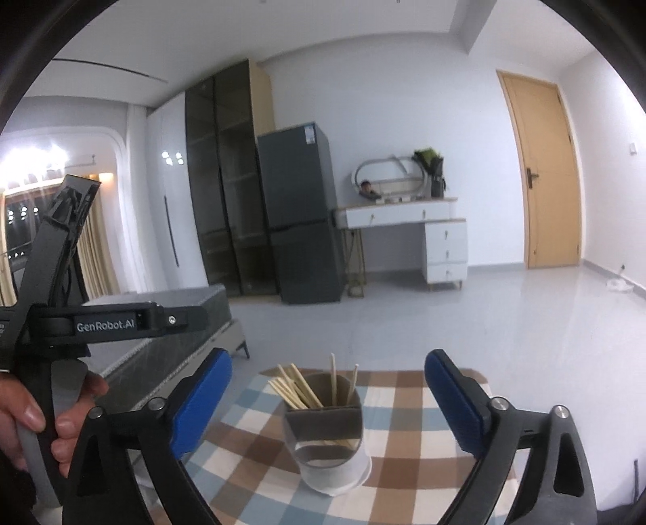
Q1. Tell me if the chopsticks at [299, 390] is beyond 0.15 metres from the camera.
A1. yes

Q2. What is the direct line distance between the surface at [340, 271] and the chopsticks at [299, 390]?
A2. around 1.72 metres

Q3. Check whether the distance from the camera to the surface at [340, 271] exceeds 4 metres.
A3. no

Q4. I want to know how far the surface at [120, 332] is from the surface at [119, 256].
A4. around 4.16 metres

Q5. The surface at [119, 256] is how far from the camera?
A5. around 2.80 metres

